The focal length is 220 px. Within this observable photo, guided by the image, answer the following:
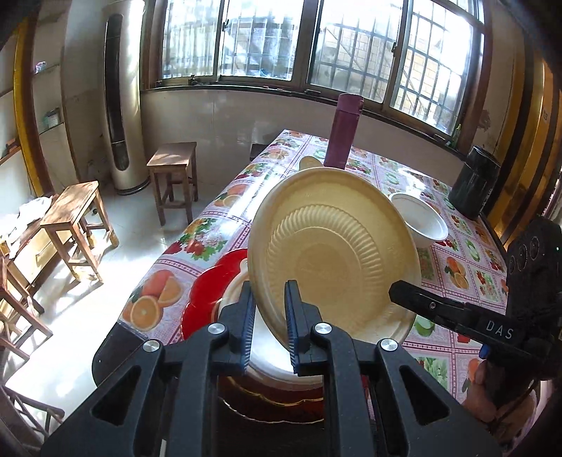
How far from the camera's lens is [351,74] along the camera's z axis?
1201 millimetres

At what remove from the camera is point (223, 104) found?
1.392 meters

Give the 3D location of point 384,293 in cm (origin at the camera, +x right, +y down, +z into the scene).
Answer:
(9.7, 5.3, 16.0)

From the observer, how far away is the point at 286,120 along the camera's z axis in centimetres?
135.7

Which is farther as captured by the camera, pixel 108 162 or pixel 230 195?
pixel 108 162

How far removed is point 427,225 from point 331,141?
12.51 inches

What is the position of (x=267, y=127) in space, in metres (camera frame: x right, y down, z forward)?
(-0.022, -0.735, 1.431)

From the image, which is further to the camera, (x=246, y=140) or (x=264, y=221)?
(x=246, y=140)

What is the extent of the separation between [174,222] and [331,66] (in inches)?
63.26

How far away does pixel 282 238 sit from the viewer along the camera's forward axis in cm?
16.0

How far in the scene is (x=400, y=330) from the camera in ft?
0.425

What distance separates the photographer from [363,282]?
170 mm

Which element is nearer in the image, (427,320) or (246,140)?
(427,320)

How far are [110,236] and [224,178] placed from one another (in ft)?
3.463

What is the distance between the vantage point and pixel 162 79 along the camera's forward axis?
1407 mm

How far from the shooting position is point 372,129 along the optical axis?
1203 millimetres

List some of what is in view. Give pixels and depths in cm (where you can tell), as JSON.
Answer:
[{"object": "maroon flask", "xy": [342, 132], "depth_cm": 48.7}, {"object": "red scalloped plate", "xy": [207, 291], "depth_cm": 20.5}, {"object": "white bowl", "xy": [421, 218], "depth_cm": 40.6}, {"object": "black canister", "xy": [472, 186]}]

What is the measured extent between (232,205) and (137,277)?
1.025 meters
